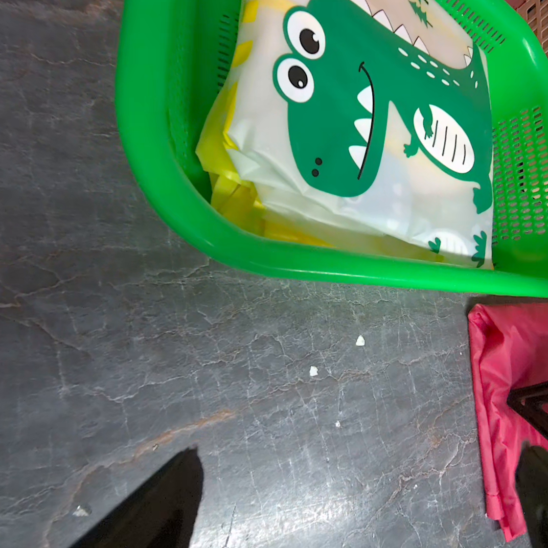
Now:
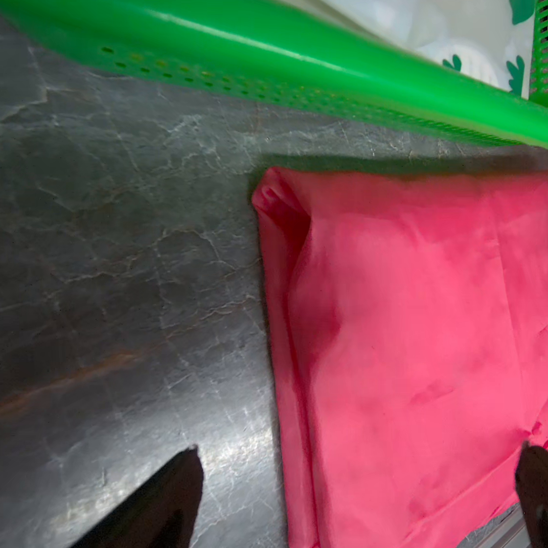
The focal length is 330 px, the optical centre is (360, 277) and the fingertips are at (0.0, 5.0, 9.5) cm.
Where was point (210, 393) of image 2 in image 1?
[269, 445]
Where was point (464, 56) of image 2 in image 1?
[442, 237]
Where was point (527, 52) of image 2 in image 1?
[488, 227]
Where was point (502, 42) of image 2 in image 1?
[469, 225]
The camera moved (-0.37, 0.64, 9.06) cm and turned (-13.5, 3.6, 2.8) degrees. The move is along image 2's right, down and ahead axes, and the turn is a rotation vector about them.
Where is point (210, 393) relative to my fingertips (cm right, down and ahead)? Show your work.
In image 1: (269, 445)
Lens distortion: small
Without the rotation = (269, 445) rotated by (13.5, -3.6, -2.8) degrees = (261, 362)
Disparity in x = 261 − 210 = 51 px
Pixels from centre = 261 − 360 = -99 px
Depth = (focal length × move right − pixels from centre × move ahead) ÷ disparity = (330 × (-0.37) − (-99) × 9.06) ÷ 51 = (-122.1 − (-896.94)) ÷ 51 = 774.84 ÷ 51 = 15.2 cm
Right of the camera ≈ -6.9 cm
Down from the camera ≈ 5.0 cm
From the fingertips = (right, down, depth) − fingertips = (-6.9, 5.0, 15.2) − (0.0, 5.0, 9.5) = (-6.9, 0.0, 5.7) cm
Between the fingers? no
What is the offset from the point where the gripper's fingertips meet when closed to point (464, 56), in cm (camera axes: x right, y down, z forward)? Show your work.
In image 1: (442, 237)
Lens distortion: small, but non-square pixels can throw off triangulation
Depth by eye ≈ 15.6 cm
Right of the camera ≈ 4.9 cm
Down from the camera ≈ -9.8 cm
From the fingertips = (right, down, depth) − fingertips = (4.9, -9.8, 15.6) − (0.0, 5.0, 9.5) = (4.9, -14.8, 6.1) cm
Between the fingers? no
